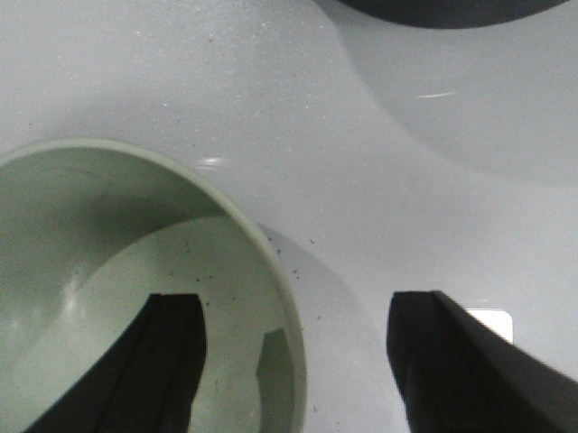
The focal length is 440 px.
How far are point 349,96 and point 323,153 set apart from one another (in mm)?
25

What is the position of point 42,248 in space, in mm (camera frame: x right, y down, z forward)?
(-96, 17, 176)

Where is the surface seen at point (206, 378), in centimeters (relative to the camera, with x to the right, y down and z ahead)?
(-3.4, 7.3, 18.8)

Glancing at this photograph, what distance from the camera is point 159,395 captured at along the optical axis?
0.081 metres

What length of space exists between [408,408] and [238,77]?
13.9 cm

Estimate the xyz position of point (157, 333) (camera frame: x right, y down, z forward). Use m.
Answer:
(-0.027, 0.027, 0.094)

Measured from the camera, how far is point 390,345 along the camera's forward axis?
0.366 feet

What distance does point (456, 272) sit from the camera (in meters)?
0.174

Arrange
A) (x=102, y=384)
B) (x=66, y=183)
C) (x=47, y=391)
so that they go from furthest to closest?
(x=47, y=391) > (x=66, y=183) > (x=102, y=384)

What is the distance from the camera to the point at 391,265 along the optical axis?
0.178 m

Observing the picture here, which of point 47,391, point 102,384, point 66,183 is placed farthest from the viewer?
point 47,391

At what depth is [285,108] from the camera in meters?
0.182

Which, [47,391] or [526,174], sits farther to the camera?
[47,391]

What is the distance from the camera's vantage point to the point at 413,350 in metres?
0.095

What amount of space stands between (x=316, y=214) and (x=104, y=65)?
0.112 m

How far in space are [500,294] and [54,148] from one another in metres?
0.171

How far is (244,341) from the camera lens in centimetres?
18.7

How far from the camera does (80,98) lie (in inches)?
7.71

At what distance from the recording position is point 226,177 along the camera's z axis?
0.186m

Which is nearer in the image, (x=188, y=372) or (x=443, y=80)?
(x=188, y=372)

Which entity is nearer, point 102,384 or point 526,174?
point 102,384

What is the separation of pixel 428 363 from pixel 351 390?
0.101 meters
